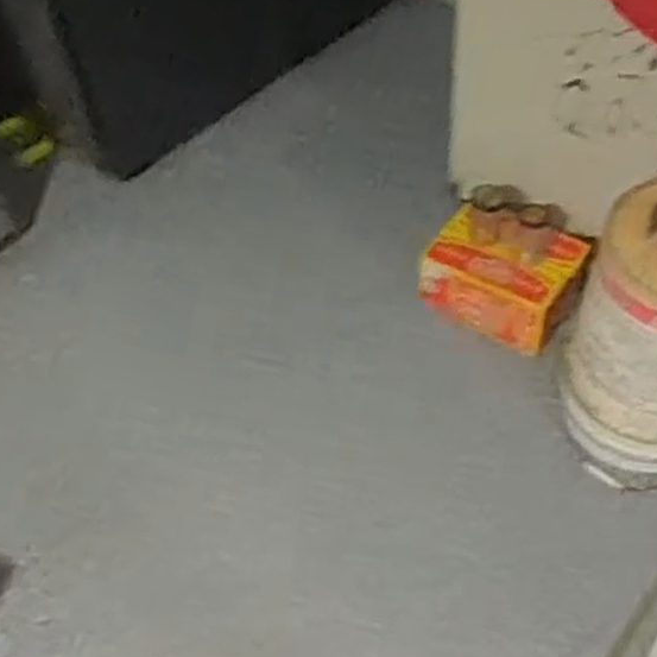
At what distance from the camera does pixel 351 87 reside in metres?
1.95

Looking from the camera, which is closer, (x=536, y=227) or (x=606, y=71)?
(x=606, y=71)

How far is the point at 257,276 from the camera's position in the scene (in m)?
1.77

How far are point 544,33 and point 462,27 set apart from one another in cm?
17.5

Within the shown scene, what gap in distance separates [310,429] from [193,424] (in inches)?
8.26

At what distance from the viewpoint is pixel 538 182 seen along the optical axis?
5.882ft

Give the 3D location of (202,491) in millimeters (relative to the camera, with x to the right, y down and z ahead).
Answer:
(-213, 278, 1615)

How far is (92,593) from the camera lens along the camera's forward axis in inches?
59.70

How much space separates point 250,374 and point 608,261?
693mm

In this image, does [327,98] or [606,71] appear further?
[327,98]

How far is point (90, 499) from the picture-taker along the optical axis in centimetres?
162.0

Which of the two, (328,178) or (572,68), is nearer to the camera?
(572,68)

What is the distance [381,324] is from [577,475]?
1.473ft

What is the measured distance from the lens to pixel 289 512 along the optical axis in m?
1.56

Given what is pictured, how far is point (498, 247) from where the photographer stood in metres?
1.70

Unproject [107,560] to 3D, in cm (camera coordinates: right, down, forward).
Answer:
(-35.8, 37.8, 155.5)

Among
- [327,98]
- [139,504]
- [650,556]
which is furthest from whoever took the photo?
[327,98]

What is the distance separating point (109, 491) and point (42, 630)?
0.26m

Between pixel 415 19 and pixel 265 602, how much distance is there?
126.2 centimetres

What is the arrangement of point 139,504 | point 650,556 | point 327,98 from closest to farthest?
point 650,556 < point 139,504 < point 327,98

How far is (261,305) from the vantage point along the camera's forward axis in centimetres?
175.0

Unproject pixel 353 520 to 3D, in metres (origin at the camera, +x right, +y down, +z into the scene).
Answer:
(0.042, 0.318, 1.545)

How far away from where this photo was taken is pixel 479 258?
1.70 metres
